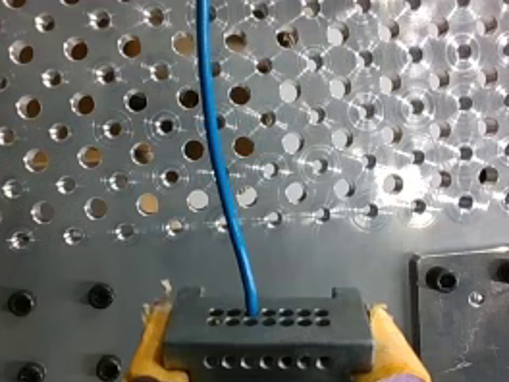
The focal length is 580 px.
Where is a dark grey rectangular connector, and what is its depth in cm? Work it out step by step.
Pixel: (299, 346)
Edges: (166, 337), (371, 337)
Span in the image = 371 − 166 = 205 px
True span ≈ 3.9 cm
Distance from the camera = focal length × true span ÷ span in the image = 580 × 3.9 ÷ 205 = 11.0 cm
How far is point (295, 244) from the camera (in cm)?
23.8
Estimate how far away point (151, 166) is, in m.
0.228
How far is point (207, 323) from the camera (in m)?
0.116
